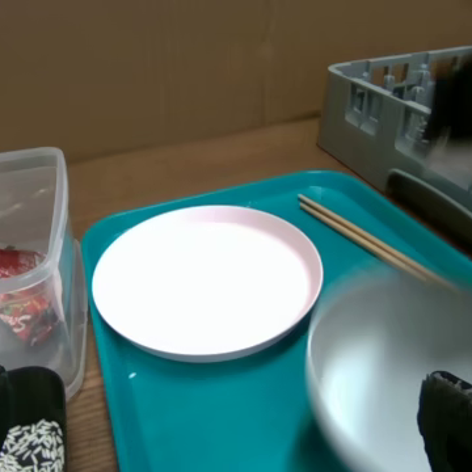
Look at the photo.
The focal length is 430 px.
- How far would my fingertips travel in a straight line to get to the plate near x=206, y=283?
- about 26.5 cm
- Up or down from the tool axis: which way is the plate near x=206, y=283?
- down
